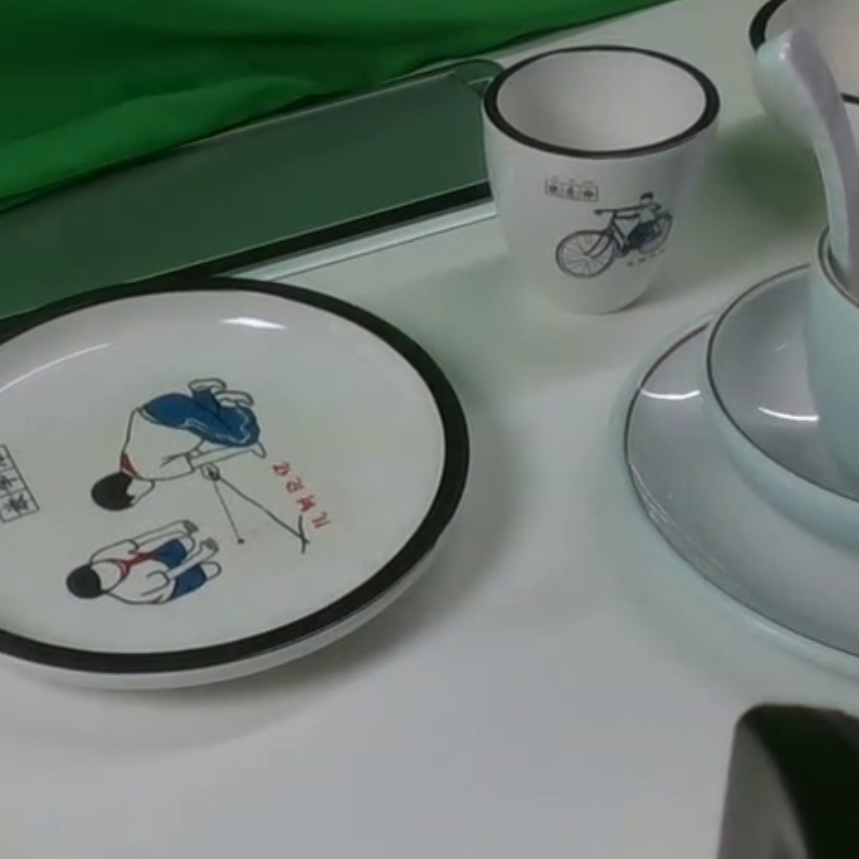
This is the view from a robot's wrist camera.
the cup at pixel 597,107 width (real) ... 6.7 cm
direct distance the cartoon plate at pixel 173,465–the cup at pixel 597,107 ... 19.9 cm
